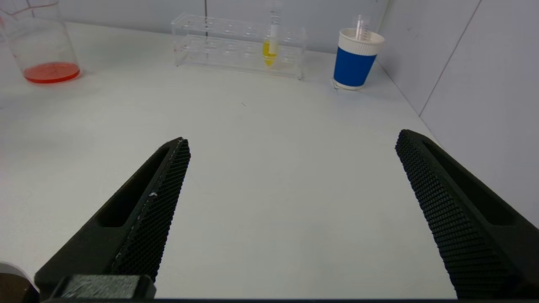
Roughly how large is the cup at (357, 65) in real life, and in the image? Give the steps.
Real span ≈ 8.8 cm
Edges: (354, 89), (361, 40)
Span in pixels = sqrt((361 - 354)^2 + (89 - 40)^2) = 49 px
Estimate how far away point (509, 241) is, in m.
0.07
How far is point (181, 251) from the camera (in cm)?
22.6
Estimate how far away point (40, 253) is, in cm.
21.1
